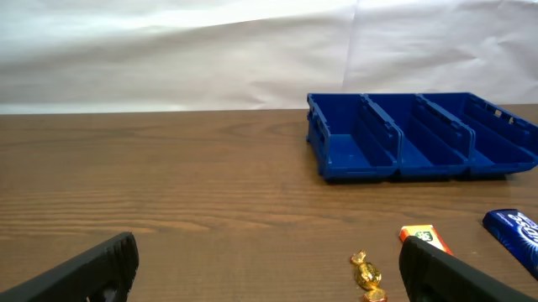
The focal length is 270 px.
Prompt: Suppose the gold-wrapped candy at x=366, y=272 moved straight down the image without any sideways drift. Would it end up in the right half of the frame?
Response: Yes.

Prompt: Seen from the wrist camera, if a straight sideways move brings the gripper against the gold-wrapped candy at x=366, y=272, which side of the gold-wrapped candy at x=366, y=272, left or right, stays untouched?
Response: Right.

